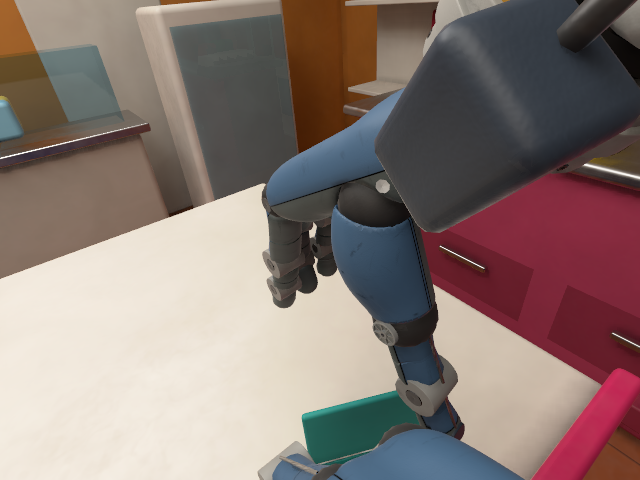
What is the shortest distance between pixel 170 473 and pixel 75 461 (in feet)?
0.452

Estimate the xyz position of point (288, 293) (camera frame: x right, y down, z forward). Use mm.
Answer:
(-30, 50, 347)

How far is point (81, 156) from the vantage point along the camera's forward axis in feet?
6.658

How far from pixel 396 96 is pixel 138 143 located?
2350mm

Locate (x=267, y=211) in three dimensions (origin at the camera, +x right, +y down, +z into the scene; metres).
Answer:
(-0.038, -0.021, 0.266)

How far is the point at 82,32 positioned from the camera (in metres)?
2.274

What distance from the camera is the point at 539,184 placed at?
126.4cm

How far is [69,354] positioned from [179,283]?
227 millimetres

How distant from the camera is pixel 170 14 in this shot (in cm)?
197.0

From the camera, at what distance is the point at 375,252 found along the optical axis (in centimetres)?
18.4

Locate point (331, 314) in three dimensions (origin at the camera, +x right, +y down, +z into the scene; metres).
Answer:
(0.021, 0.138, 0.684)

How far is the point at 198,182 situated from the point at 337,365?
2.199m

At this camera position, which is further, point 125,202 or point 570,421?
point 125,202

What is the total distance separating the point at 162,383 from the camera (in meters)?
0.587

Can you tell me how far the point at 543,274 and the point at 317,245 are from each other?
1313mm

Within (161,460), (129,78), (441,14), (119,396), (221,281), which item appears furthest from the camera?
(129,78)

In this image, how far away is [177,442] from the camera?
50.6 centimetres

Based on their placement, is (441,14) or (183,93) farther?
(183,93)

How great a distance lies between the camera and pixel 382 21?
2.681 meters

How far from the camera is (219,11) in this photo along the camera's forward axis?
210.7 centimetres

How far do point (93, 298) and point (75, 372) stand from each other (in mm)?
196

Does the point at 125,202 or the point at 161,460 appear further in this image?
the point at 125,202

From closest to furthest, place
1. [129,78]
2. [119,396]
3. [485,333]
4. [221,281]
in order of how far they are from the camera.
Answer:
[119,396] → [485,333] → [221,281] → [129,78]
